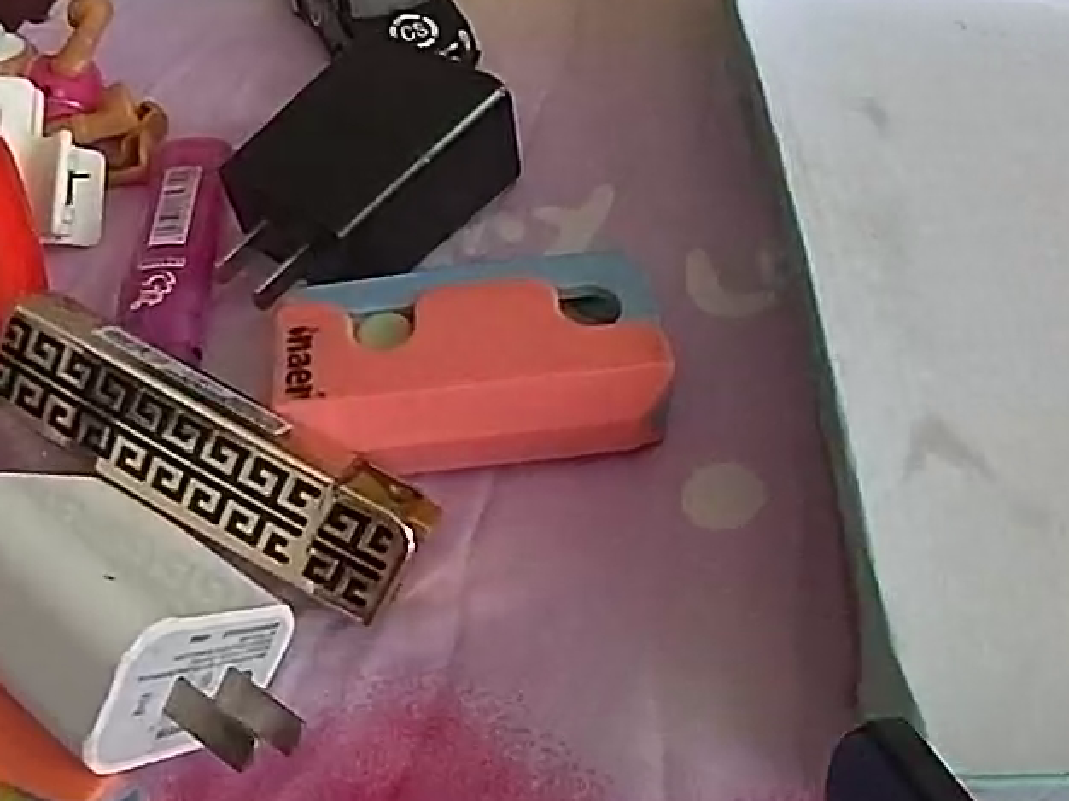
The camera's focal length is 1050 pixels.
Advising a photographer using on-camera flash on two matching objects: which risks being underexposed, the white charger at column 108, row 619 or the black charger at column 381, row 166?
the black charger
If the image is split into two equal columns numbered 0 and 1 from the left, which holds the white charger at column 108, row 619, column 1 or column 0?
column 0
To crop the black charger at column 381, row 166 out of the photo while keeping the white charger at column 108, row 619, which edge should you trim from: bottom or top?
top
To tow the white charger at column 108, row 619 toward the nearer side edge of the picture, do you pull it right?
no
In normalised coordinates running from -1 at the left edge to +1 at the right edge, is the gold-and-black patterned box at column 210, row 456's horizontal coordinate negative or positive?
negative
